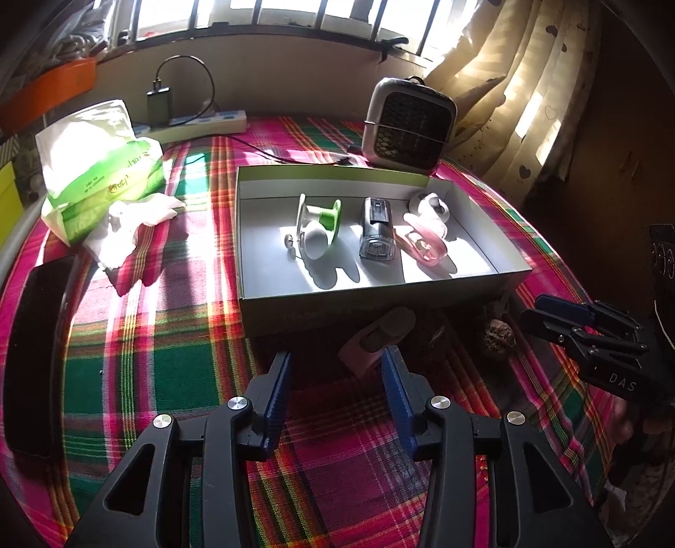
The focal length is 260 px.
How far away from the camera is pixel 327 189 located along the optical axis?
240 mm

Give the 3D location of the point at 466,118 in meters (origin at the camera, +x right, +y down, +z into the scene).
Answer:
(0.341, -0.444, 0.518)

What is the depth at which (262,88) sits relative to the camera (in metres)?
0.429

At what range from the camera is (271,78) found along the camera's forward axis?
41.7cm

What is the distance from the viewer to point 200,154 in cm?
27.8

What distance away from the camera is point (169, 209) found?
0.184 metres

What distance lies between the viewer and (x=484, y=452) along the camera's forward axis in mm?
61

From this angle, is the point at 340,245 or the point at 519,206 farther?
the point at 519,206

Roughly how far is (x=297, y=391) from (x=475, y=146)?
0.850 m

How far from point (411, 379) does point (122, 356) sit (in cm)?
15.6

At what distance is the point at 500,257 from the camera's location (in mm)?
221

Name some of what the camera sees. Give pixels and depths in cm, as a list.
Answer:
- shallow green-rimmed cardboard box (338, 306): 13.5 cm
- green-and-white spool (319, 217): 18.4 cm
- small pink plastic gadget (376, 339): 13.3 cm
- pink translucent bottle (424, 247): 20.1 cm
- silver flashlight (376, 234): 18.8 cm
- brown wrinkled walnut (498, 339): 14.7 cm

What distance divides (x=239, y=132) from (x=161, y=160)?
0.195m

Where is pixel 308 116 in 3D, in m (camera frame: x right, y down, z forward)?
(-0.064, -0.373, 0.481)

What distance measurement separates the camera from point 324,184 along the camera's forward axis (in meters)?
0.234

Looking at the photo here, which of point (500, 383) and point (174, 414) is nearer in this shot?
point (174, 414)

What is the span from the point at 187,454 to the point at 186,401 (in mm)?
56

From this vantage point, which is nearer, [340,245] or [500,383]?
[500,383]
